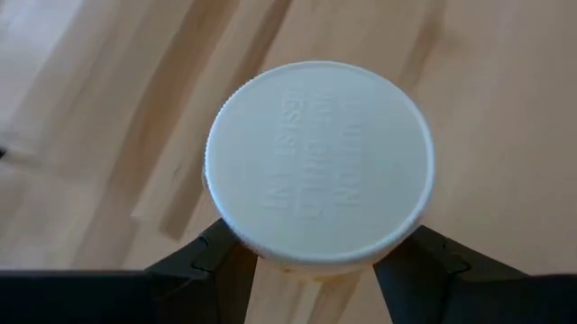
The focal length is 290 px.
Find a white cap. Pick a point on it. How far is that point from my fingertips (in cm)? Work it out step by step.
Where the fingertips would meet: at (317, 215), depth ≈ 11.0 cm
White cap: at (318, 163), depth ≈ 6.3 cm
Ahead = object depth − fingertip depth = 6.3 − 11.0 = -4.7 cm
Right of the fingertips ≈ -0.4 cm
Down from the fingertips ≈ -1.9 cm
Distance = √(ahead² + right² + down²) = √((-4.7)² + (-0.4)² + (-1.9)²) = 5.1 cm
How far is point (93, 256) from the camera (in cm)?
19.5
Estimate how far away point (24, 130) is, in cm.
25.2
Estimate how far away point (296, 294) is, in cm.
15.0
